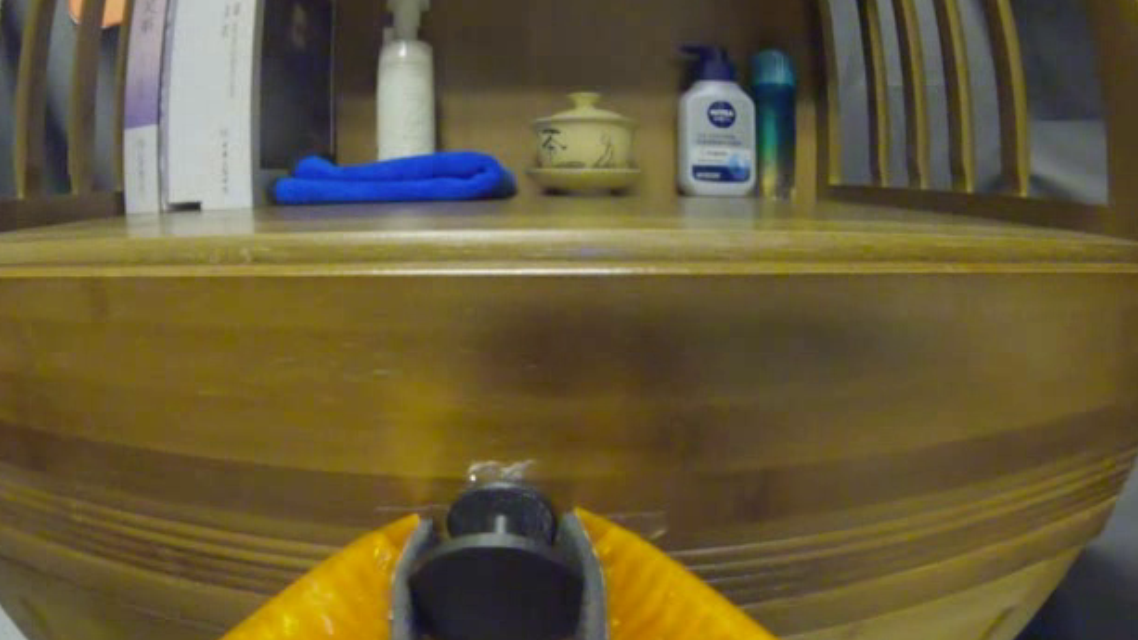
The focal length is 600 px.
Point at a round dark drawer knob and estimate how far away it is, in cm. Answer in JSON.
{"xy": [494, 583], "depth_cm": 9.8}
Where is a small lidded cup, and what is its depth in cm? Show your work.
Location: (583, 143)
Edges: (535, 142), (633, 142)
Size in pixels = 633 - 535 = 98 px
Physical size: about 6.9 cm
Depth = focal length * physical size / size in pixels = 600 * 6.9 / 98 = 42.2 cm
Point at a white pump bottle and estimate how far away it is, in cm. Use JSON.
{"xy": [405, 76], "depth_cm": 42.1}
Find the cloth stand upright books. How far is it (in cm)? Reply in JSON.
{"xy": [247, 47], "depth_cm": 30.7}
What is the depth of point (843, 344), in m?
0.127
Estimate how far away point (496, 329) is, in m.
0.130
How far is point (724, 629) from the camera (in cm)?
8.1
